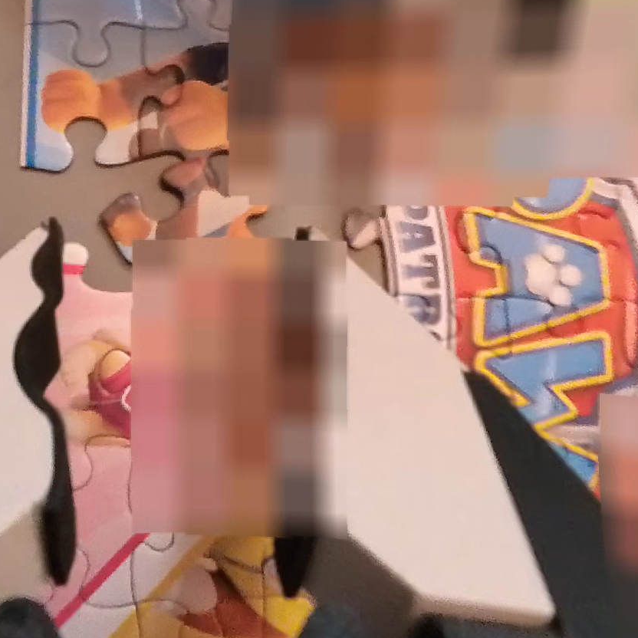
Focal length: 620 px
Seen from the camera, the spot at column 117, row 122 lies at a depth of 16.1 centimeters.
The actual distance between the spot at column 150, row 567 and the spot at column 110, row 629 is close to 1.8 centimeters.
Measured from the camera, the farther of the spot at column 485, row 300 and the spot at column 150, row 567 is the spot at column 485, row 300.
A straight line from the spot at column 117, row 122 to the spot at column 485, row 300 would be 11.2 centimeters long.
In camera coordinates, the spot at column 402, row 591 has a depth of 6.8 centimeters.
